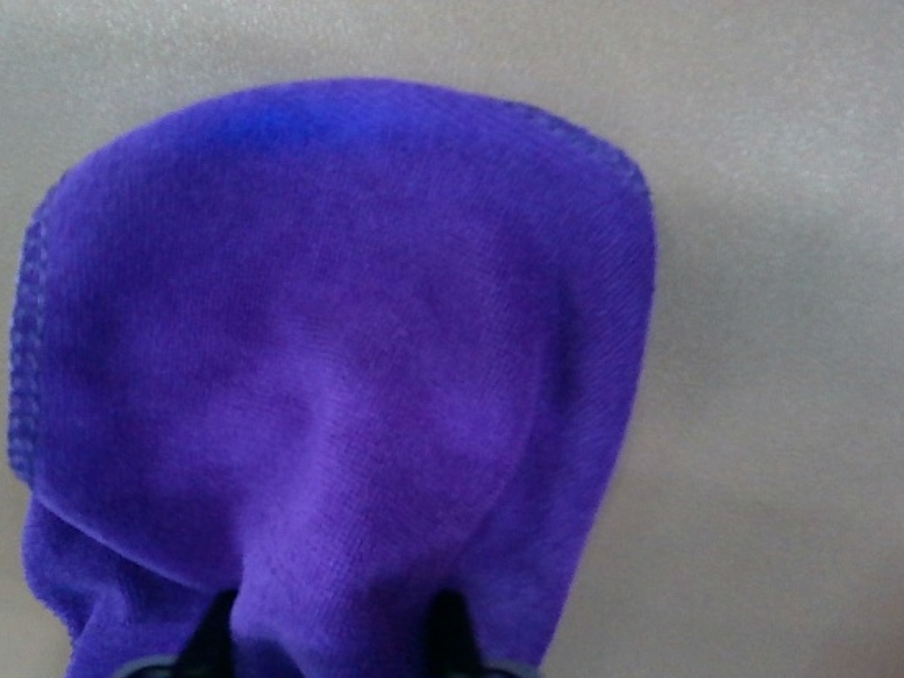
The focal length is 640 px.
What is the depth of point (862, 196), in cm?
12.0
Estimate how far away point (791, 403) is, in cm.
13.7
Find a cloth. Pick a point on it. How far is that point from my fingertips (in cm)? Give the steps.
Where the fingertips would meet: at (344, 627), depth ≈ 16.4 cm
Cloth: at (328, 329), depth ≈ 12.7 cm
Ahead = object depth - fingertip depth = 12.7 - 16.4 = -3.7 cm
Right of the fingertips ≈ -0.1 cm
Down from the fingertips ≈ -7.3 cm
Total distance = √(ahead² + right² + down²) = √((-3.7)² + (-0.1)² + (-7.3)²) = 8.2 cm
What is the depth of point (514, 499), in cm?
13.5
